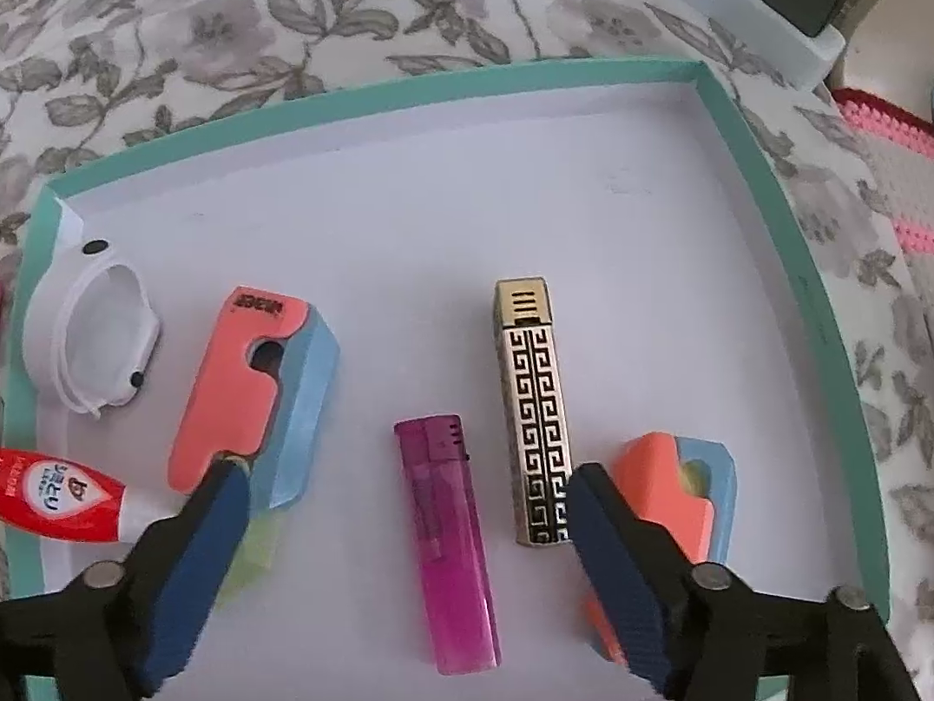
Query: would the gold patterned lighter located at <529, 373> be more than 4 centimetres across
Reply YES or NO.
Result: NO
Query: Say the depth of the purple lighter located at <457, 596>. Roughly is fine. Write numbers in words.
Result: fourteen centimetres
